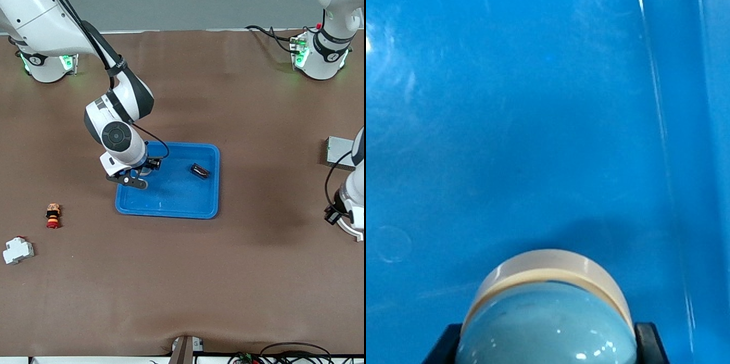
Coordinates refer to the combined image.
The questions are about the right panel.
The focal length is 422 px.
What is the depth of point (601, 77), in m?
0.147
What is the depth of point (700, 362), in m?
0.185
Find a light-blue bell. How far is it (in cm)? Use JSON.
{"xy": [550, 360], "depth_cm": 11.8}
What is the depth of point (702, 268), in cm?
15.8
